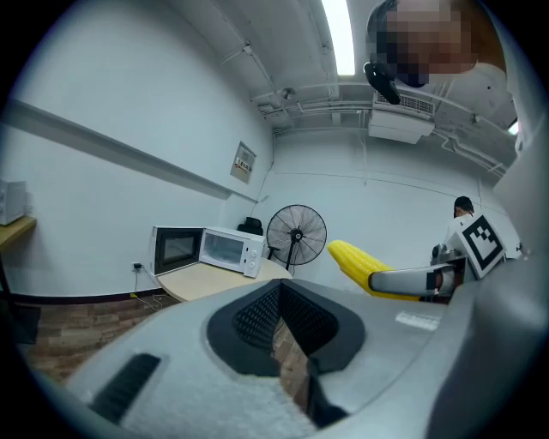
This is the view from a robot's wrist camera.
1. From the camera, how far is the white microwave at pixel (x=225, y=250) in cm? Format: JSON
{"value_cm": 107}
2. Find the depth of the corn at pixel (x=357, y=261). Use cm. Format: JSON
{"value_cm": 16}
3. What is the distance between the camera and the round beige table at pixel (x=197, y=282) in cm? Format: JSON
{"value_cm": 57}
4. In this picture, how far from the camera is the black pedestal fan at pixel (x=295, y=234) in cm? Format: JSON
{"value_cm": 166}
